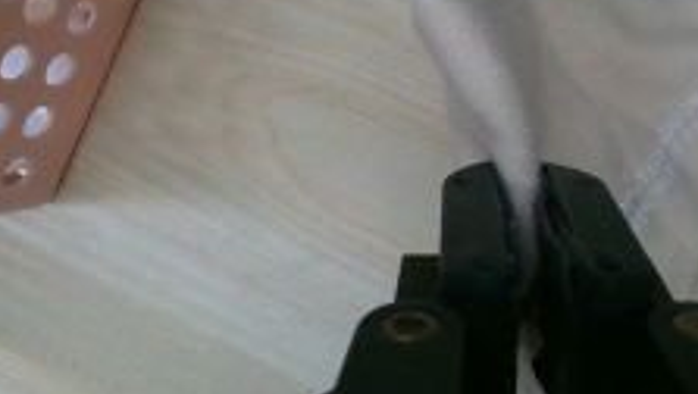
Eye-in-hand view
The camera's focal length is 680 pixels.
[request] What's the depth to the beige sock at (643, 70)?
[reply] That's 16.4cm.
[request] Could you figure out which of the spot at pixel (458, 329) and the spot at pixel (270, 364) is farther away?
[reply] It's the spot at pixel (270, 364).
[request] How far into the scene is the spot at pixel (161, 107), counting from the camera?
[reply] 20.8cm, roughly.
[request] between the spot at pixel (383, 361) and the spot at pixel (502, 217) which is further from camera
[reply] It's the spot at pixel (502, 217).
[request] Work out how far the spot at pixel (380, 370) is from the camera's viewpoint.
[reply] That's 6.7cm.
